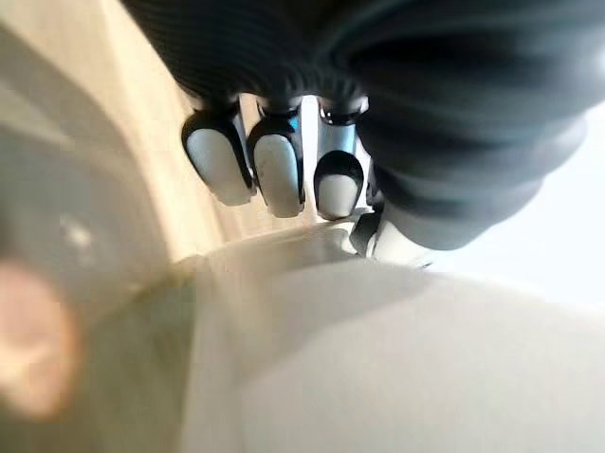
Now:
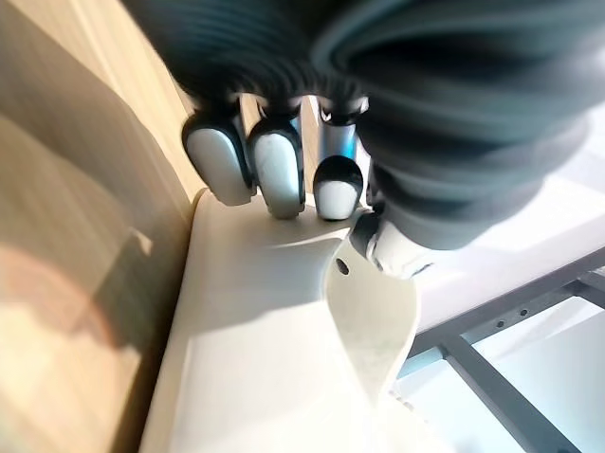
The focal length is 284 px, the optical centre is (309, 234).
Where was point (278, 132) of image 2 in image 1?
moved
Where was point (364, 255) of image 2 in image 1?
on the gripper
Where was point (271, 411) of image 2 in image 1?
out of view
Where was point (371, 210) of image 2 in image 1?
on the gripper
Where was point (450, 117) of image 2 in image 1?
on the gripper
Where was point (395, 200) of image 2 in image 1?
on the gripper
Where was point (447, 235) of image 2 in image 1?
on the gripper
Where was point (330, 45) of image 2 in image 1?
on the gripper
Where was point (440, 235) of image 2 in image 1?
on the gripper
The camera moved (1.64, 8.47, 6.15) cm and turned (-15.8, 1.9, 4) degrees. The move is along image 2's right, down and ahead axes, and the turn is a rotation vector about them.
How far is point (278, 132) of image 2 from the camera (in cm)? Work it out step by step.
Match in image 1: it moved, so can't triangulate
Depth by eye ≈ 7.9 cm
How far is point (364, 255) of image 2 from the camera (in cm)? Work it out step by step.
Match in image 1: it moves with the camera, so can't triangulate
Depth by eye ≈ 9.2 cm
